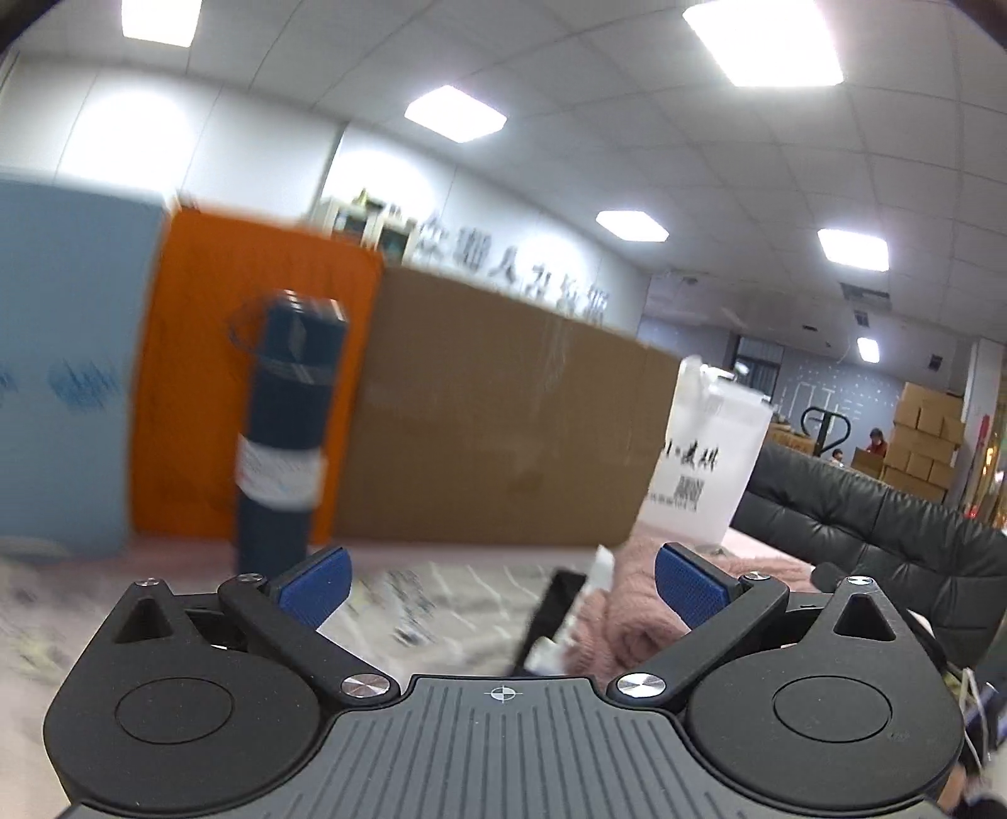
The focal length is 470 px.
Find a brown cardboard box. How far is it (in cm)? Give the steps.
Pixel: (505, 419)
Endpoints: (485, 543), (532, 305)
Size in the image = sqrt((532 - 485)**2 + (543 - 305)**2) = 243 px
Real size ~ 27.1 cm
Distance = focal length * real size / size in the image = 470 * 27.1 / 243 = 52.4 cm
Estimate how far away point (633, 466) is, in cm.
61.2
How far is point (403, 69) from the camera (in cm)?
237.6
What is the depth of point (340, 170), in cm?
338.6
